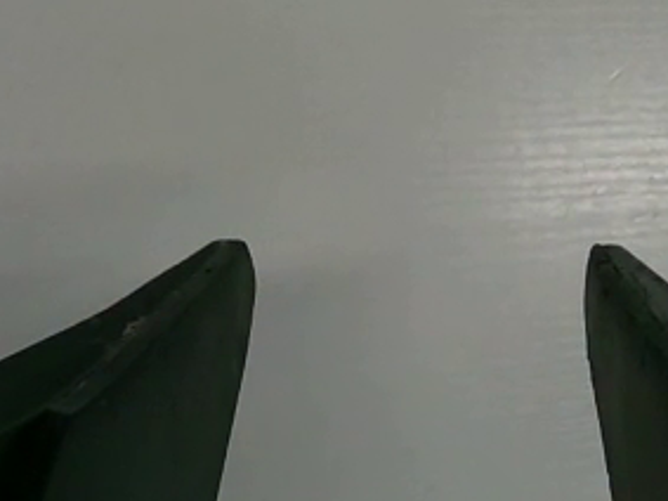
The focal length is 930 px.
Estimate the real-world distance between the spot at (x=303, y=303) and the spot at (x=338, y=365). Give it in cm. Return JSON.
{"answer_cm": 2.1}
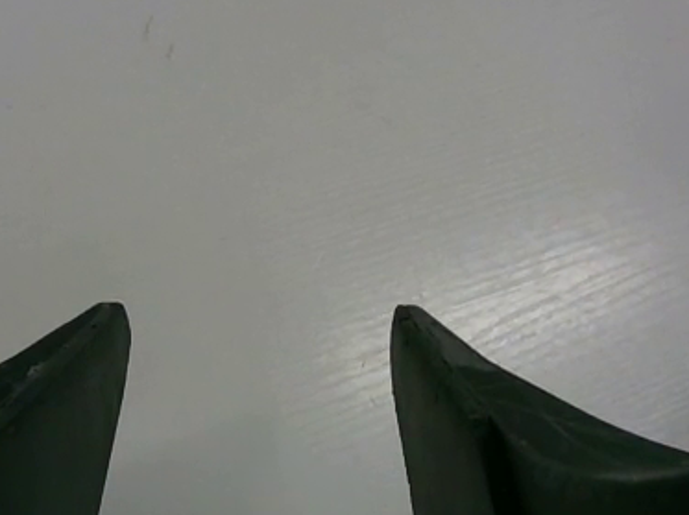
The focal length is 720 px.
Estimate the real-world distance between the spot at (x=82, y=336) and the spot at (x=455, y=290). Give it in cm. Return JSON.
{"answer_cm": 20.7}
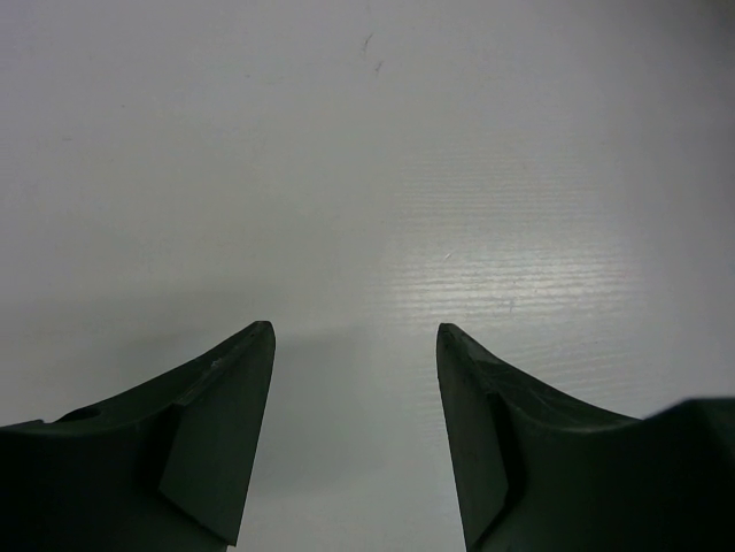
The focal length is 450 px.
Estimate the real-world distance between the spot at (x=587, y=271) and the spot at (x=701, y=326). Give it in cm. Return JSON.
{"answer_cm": 7.6}
